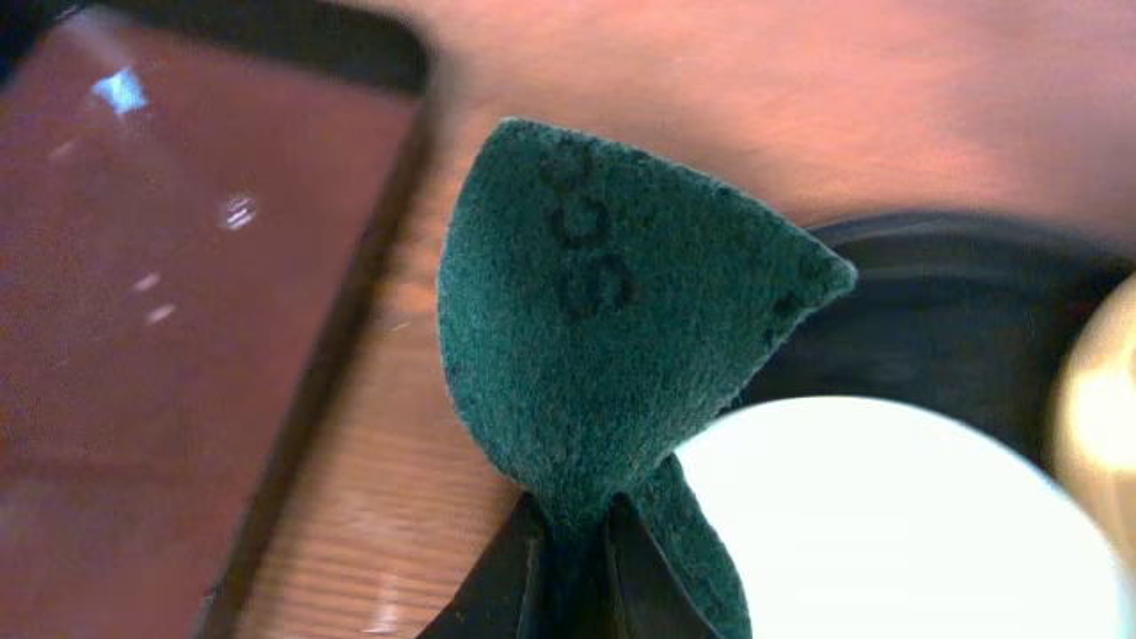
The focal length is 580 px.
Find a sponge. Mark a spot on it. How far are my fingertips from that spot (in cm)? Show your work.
Where the fingertips would meet: pixel (567, 524), depth ~ 9.5 cm
Sponge: pixel (629, 281), depth ~ 8.7 cm
Forward = object depth - fingertip depth = 8.7 - 9.5 = -0.8 cm
Right of the fingertips ~ 0.9 cm
Down from the fingertips ~ -4.0 cm
Distance = sqrt(forward**2 + right**2 + down**2) = sqrt((-0.8)**2 + 0.9**2 + (-4.0)**2) = 4.2 cm
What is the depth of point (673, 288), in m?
0.087
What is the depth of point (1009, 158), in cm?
25.6
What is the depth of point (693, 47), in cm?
26.4
